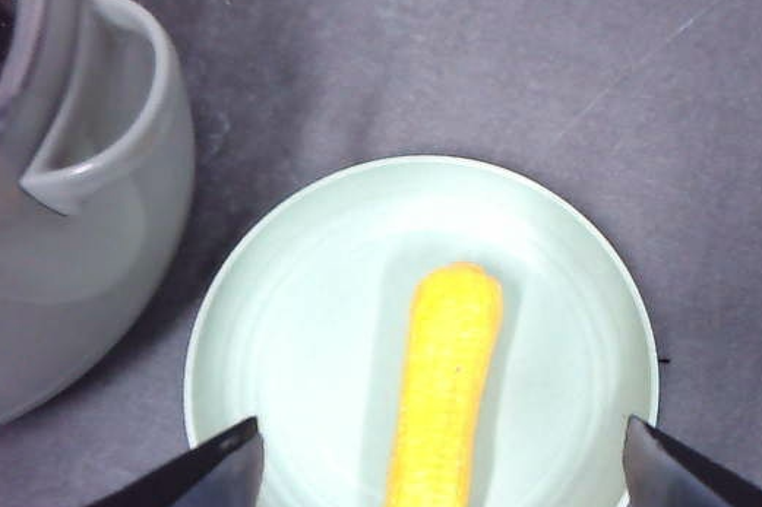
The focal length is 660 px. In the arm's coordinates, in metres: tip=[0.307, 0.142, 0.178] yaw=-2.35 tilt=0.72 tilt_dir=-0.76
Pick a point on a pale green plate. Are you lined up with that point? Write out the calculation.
Pale green plate: pixel (287, 309)
Going straight down, the gripper lands at: (445, 486)
Offset right in the image ≈ -0.076 m
Offset up in the image ≈ 0.082 m
Image right, in the arm's axes = (cos(yaw), sin(yaw)) = (cos(-2.35), sin(-2.35)) = (-0.703, -0.711)
Image up, in the arm's axes = (-sin(yaw), cos(yaw)) = (0.711, -0.703)
Move = offset right · image right + offset up · image up = -0.076 · (-0.703, -0.711) + 0.082 · (0.711, -0.703) = (0.112, -0.004) m
Goal = tip + move = (0.307, 0.142) + (0.112, -0.004) = (0.419, 0.138) m
Length of the move = √(0.112² + (-0.004)²) = 0.112 m
Lined up (within 0.02 m)? 0.112 ≥ 0.02, so no
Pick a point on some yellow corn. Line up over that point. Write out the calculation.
Yellow corn: pixel (442, 418)
Going straight down, the gripper lands at: (445, 486)
Offset right in the image ≈ -0.002 m
Offset up in the image ≈ 0.025 m
Image right, in the arm's axes = (cos(yaw), sin(yaw)) = (cos(-2.35), sin(-2.35)) = (-0.703, -0.711)
Image up, in the arm's axes = (-sin(yaw), cos(yaw)) = (0.711, -0.703)
Move = offset right · image right + offset up · image up = -0.002 · (-0.703, -0.711) + 0.025 · (0.711, -0.703) = (0.019, -0.016) m
Goal = tip + move = (0.307, 0.142) + (0.019, -0.016) = (0.326, 0.126) m
Length of the move = √(0.019² + (-0.016)²) = 0.025 m
Lined up to begin with (within 0.02 m)? 0.025 ≥ 0.02, so no
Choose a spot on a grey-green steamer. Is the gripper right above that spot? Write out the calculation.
Grey-green steamer: pixel (68, 206)
Going straight down, the gripper lands at: (445, 486)
Offset right in the image ≈ -0.126 m
Offset up in the image ≈ 0.082 m
Image right, in the arm's axes = (cos(yaw), sin(yaw)) = (cos(-2.35), sin(-2.35)) = (-0.703, -0.711)
Image up, in the arm's axes = (-sin(yaw), cos(yaw)) = (0.711, -0.703)
Move = offset right · image right + offset up · image up = -0.126 · (-0.703, -0.711) + 0.082 · (0.711, -0.703) = (0.147, 0.032) m
Goal = tip + move = (0.307, 0.142) + (0.147, 0.032) = (0.454, 0.174) m
Length of the move = √(0.147² + 0.032²) = 0.150 m
Lined up (within 0.02 m)? 0.150 ≥ 0.02, so no
